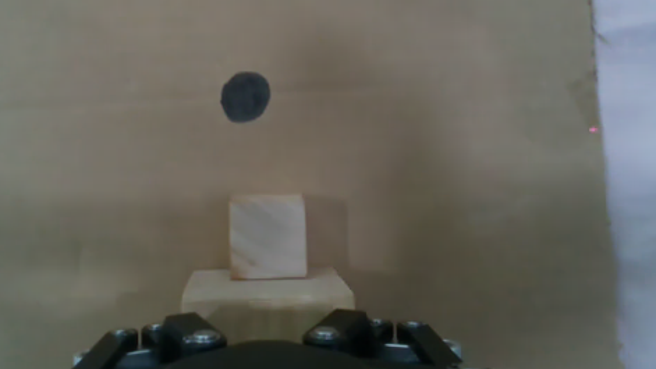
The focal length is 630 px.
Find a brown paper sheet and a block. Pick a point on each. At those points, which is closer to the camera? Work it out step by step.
Brown paper sheet: pixel (400, 4), depth ~ 27.9 cm
Block: pixel (266, 233), depth ~ 20.2 cm
Comparison: 20.2 < 27.9
Answer: block
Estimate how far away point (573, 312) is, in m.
0.28
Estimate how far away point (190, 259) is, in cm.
27.4
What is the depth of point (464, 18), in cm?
28.0
